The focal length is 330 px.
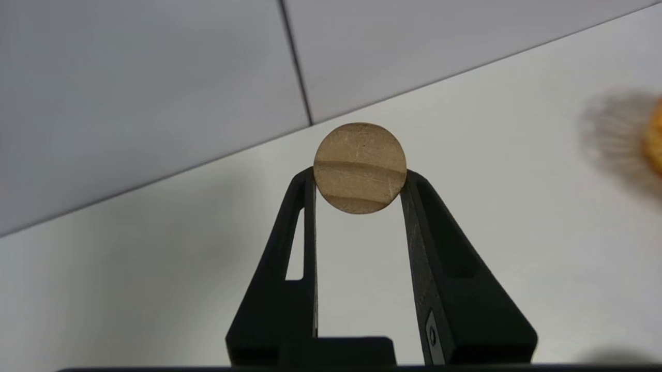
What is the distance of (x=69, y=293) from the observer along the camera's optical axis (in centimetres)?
32.7

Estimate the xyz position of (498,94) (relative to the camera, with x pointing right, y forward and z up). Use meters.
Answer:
(0.184, 0.357, 0.096)

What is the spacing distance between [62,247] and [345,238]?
0.291 m

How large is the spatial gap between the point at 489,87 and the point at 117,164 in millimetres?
384

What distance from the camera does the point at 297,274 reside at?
317mm

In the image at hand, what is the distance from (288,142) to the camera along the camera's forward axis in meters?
0.359

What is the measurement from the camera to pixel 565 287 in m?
0.300

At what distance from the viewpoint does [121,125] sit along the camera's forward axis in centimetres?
26.1

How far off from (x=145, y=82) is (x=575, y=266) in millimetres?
391

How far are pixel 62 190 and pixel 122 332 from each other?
0.146 meters

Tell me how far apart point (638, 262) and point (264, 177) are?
361 millimetres

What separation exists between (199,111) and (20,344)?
0.285 metres

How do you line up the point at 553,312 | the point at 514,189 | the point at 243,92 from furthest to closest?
the point at 514,189, the point at 553,312, the point at 243,92

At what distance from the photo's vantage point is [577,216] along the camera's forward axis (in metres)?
0.316

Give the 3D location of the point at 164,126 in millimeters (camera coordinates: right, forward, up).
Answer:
(-137, 279, 48)

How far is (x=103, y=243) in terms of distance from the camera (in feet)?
1.113

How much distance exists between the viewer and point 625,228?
1.019 ft

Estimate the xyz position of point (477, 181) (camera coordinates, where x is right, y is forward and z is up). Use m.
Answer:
(0.150, 0.332, 0.002)

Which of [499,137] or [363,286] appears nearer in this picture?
[363,286]

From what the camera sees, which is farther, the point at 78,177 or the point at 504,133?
the point at 504,133

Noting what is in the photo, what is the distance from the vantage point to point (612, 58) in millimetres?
361

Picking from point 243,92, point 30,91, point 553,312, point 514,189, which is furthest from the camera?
point 514,189
